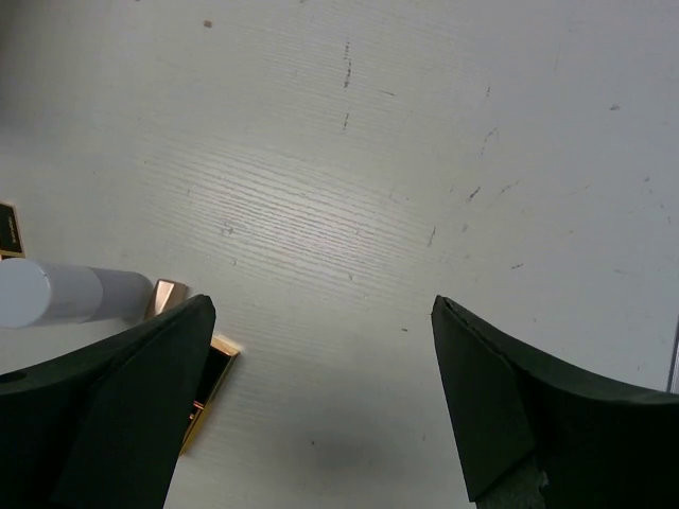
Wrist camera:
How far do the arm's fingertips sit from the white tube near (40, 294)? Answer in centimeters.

12.1 centimeters

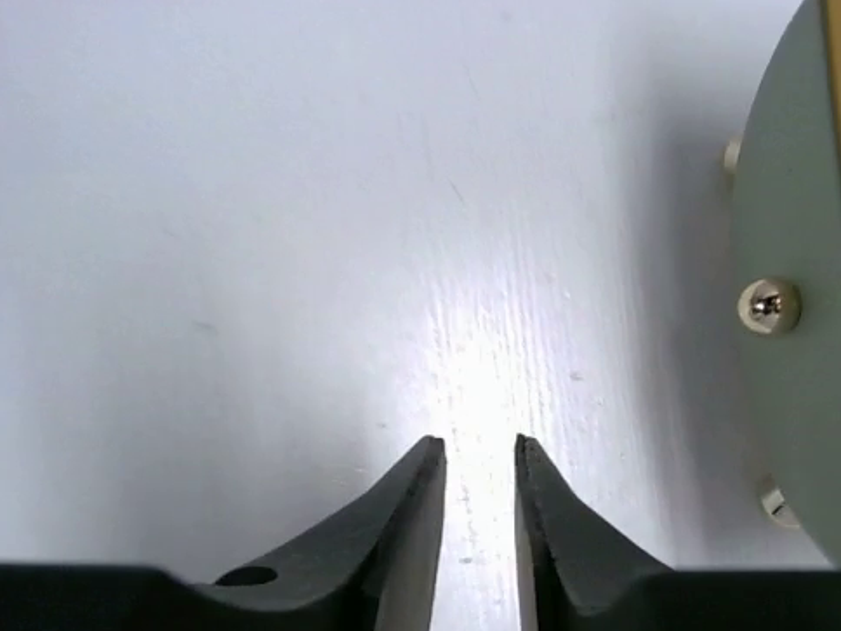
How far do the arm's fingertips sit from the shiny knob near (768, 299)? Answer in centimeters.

14.3 centimeters

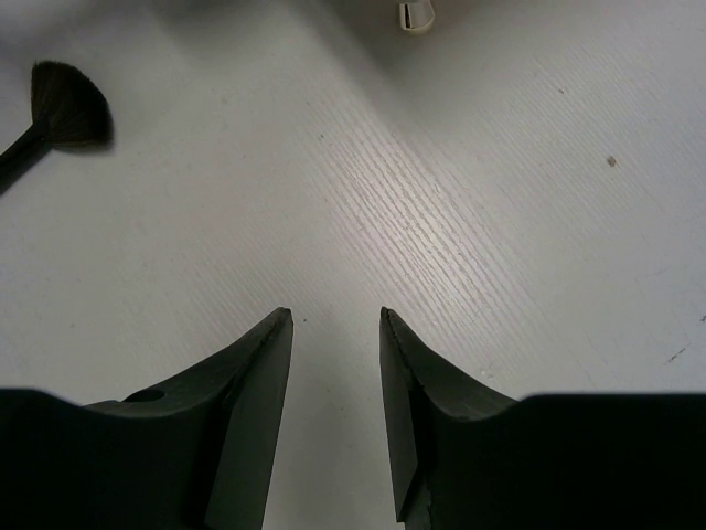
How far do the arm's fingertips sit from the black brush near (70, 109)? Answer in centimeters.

25.2 centimeters

